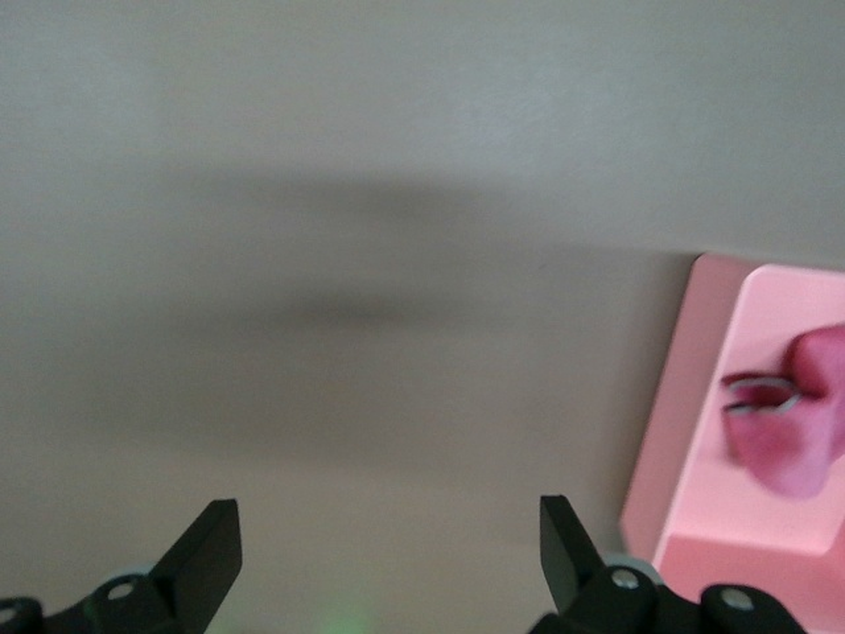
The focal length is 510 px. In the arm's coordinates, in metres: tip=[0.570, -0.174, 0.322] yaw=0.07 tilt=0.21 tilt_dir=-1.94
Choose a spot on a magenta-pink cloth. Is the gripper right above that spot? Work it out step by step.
Magenta-pink cloth: pixel (784, 425)
Going straight down, the gripper lands at: (441, 278)
Gap right in the image ≈ 0.288 m
Gap up in the image ≈ -0.106 m
Image right, in the arm's axes = (cos(yaw), sin(yaw)) = (cos(0.07), sin(0.07)) = (0.998, 0.070)
Image up, in the arm's axes = (-sin(yaw), cos(yaw)) = (-0.070, 0.998)
Move = gap right * image right + gap up * image up = 0.288 * (0.998, 0.070) + (-0.106) * (-0.070, 0.998) = (0.295, -0.086) m
Target = tip + move = (0.570, -0.174) + (0.295, -0.086) = (0.865, -0.260) m
Distance to move = sqrt(0.295^2 + (-0.086)^2) = 0.307 m
Lined up (within 0.02 m)? 0.307 >= 0.02, so no
